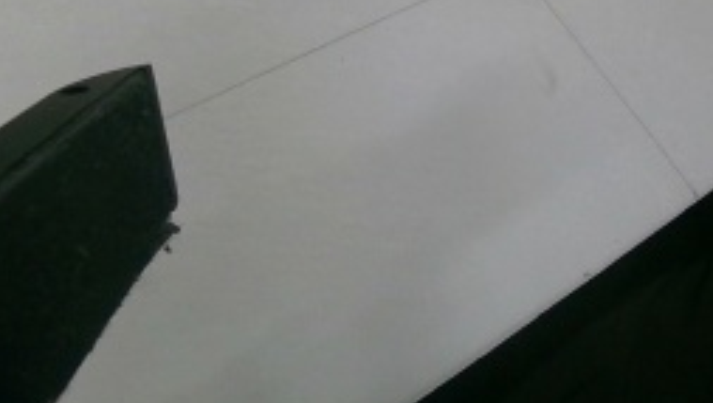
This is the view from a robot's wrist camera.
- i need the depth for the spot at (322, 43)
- 19.9 centimetres
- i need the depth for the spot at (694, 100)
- 20.3 centimetres
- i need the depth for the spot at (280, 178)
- 18.4 centimetres
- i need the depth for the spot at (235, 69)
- 19.4 centimetres
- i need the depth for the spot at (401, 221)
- 18.3 centimetres
